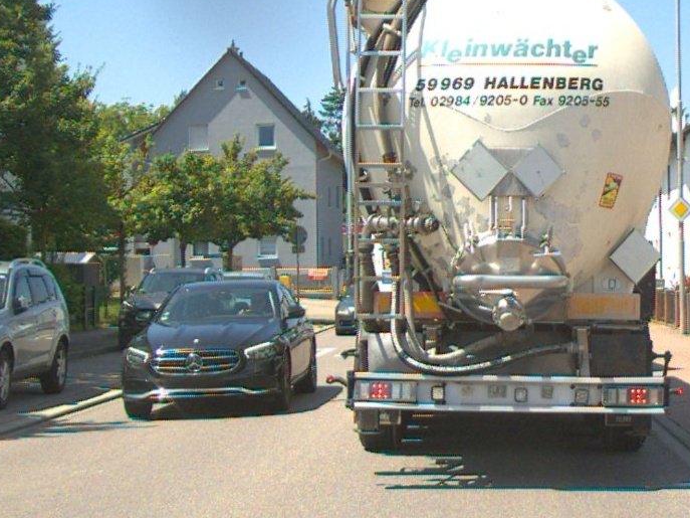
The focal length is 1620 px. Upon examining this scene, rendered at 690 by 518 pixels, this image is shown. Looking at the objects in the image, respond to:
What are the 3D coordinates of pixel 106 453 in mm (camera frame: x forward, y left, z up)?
(14899, 2128, -1663)

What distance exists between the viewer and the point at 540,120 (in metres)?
11.4

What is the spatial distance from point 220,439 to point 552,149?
219 inches

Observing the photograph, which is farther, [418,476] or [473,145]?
[418,476]

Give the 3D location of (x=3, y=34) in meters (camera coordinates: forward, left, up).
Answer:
(24.38, 4.95, 3.11)

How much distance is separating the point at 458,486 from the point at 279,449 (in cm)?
310

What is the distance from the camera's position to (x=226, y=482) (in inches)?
485

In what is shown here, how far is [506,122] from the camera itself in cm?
1147

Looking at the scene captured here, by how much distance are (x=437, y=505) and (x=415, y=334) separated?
1.34 meters

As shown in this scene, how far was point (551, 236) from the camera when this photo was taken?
37.2ft

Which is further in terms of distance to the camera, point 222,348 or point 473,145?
point 222,348

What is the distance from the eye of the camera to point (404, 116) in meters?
11.7

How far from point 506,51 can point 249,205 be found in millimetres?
39538

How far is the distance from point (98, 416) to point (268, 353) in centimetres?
210

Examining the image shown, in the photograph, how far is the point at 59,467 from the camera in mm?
13944

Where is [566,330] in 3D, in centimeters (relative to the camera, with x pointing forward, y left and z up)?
(1422, -196, -60)

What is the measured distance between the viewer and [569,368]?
39.0ft

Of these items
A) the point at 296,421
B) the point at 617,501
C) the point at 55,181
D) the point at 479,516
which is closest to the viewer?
the point at 479,516

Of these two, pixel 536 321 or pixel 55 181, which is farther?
pixel 55 181

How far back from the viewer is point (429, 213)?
38.3 ft

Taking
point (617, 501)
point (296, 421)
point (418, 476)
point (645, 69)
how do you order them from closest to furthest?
point (617, 501) < point (645, 69) < point (418, 476) < point (296, 421)

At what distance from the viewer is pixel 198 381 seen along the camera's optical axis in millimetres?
18558

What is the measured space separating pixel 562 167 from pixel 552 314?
1.14 meters
